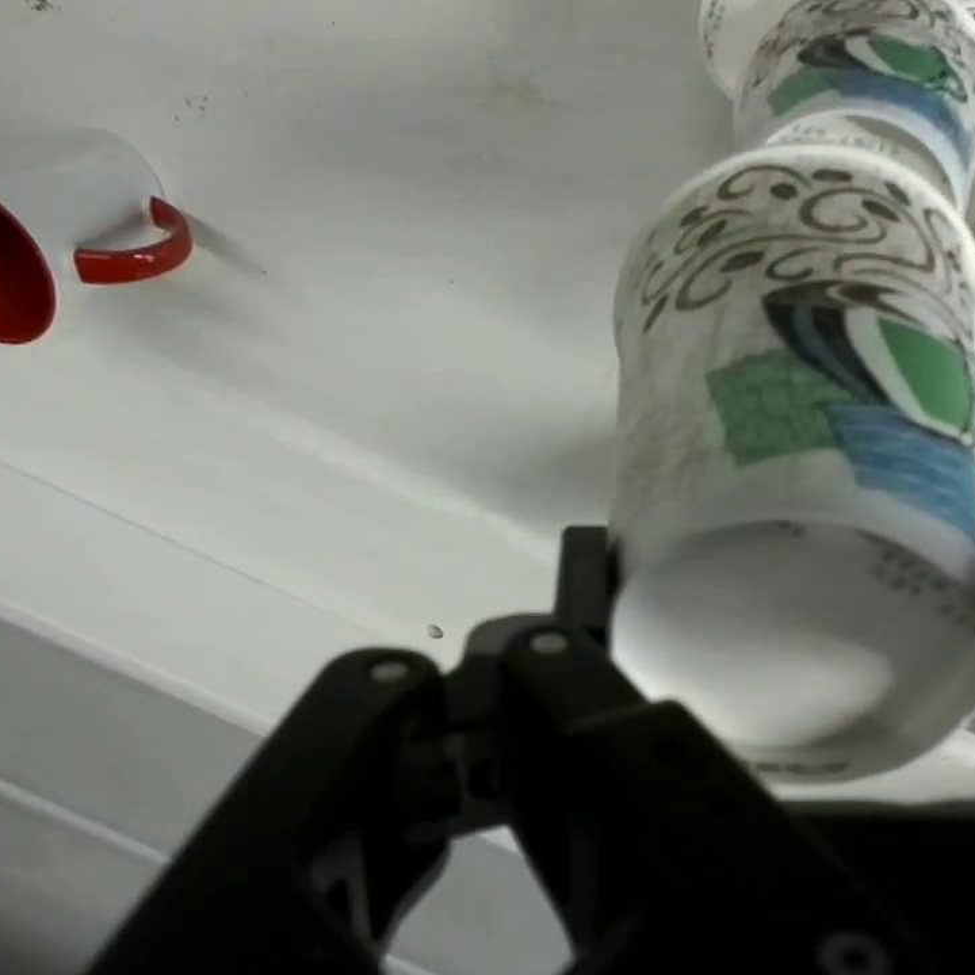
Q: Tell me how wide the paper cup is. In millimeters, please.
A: about 58 mm
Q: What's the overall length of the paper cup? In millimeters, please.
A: about 122 mm
